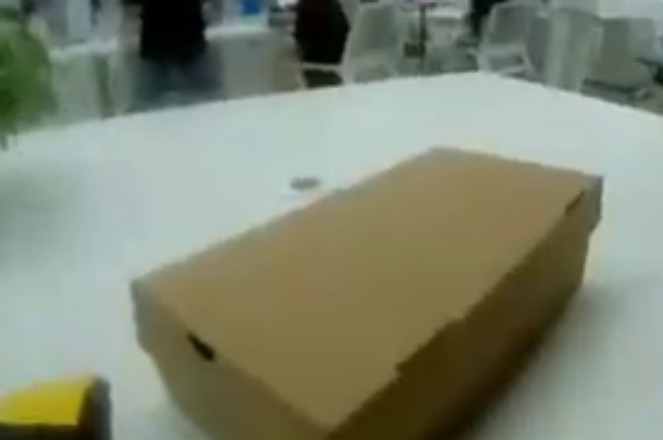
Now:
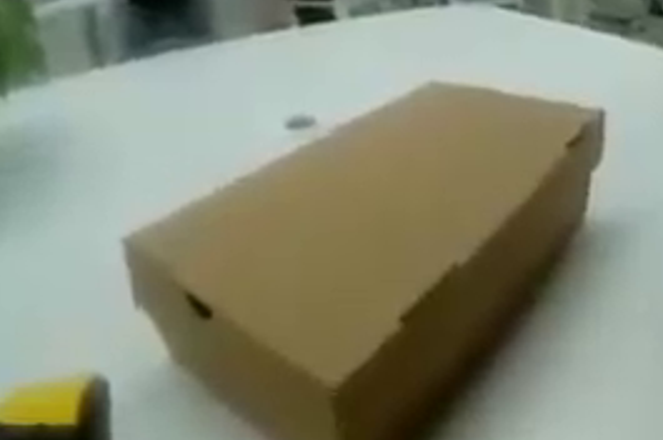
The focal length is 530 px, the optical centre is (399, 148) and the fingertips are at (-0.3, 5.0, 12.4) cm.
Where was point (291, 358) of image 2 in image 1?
[289, 401]
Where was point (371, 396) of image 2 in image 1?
out of view
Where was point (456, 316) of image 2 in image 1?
[453, 369]
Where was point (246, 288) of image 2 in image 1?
[249, 334]
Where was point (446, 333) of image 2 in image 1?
[442, 386]
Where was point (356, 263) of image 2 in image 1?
[355, 317]
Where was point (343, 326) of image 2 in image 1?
[341, 372]
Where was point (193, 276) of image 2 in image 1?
[197, 319]
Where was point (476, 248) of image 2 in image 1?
[473, 305]
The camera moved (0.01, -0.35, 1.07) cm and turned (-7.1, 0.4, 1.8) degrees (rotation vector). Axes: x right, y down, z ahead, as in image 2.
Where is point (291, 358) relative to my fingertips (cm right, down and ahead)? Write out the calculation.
Same point in image 1: (289, 401)
Lens distortion: too large to triangulate
Depth by eye: about 17.6 cm
Right of the camera: about -3.9 cm
Down from the camera: about 7.5 cm
Offset = (right, down, depth) - fingertips = (-3.9, 7.5, 17.6) - (-0.3, 5.0, 12.4) = (-3.6, 2.5, 5.2) cm
Between the fingers? no
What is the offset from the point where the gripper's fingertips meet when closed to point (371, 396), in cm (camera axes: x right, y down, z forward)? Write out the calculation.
Same point in image 1: out of view, so can't triangulate
Depth by eye: about 18.6 cm
Right of the camera: about -1.1 cm
Down from the camera: about 9.4 cm
Offset = (right, down, depth) - fingertips = (-1.1, 9.4, 18.6) - (-0.3, 5.0, 12.4) = (-0.8, 4.4, 6.2) cm
Between the fingers? no
